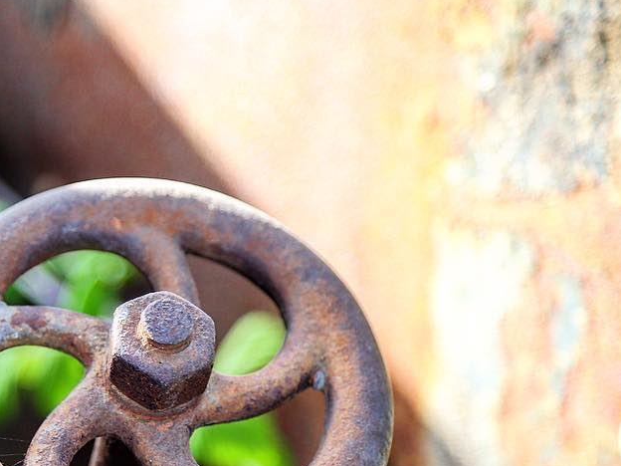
Which of the two, the hexagonal nut at (x=161, y=349) or pixel (x=586, y=390), is further from the camera?
=> pixel (x=586, y=390)
What's farther from the viewpoint: pixel (x=111, y=209) or pixel (x=304, y=422)?
=> pixel (x=304, y=422)
190mm: is pixel (x=333, y=170) farther than that from the camera? True or false?
=> True.
For the log: distance between pixel (x=586, y=390) and the hexagonal nut at (x=161, y=349)? Answer in millimeters. Leave out the unit.
=> 156
Pixel (x=304, y=422) and pixel (x=111, y=209): distance? Answer in millimeters. Leave out the unit.
=> 188
